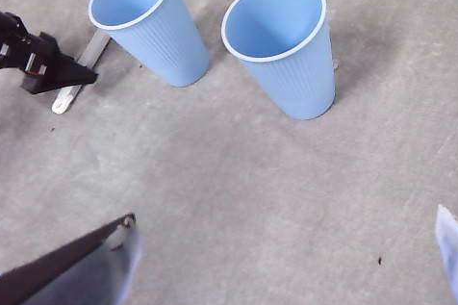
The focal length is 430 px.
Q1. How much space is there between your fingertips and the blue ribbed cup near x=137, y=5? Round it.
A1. Roughly 37 cm.

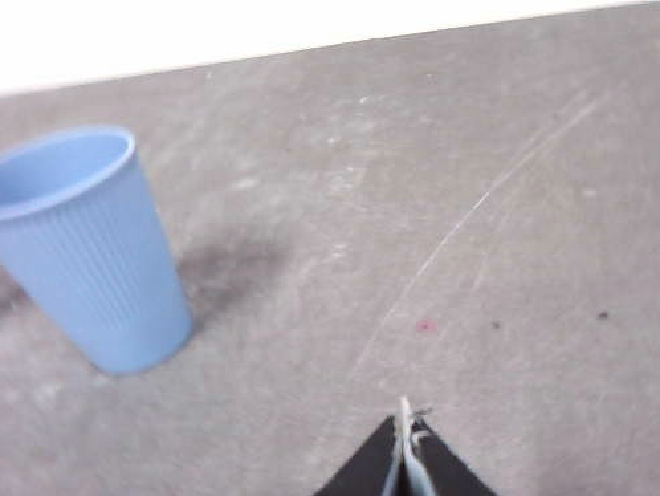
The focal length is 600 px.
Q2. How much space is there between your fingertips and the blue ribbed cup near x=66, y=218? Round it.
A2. Roughly 20 cm.

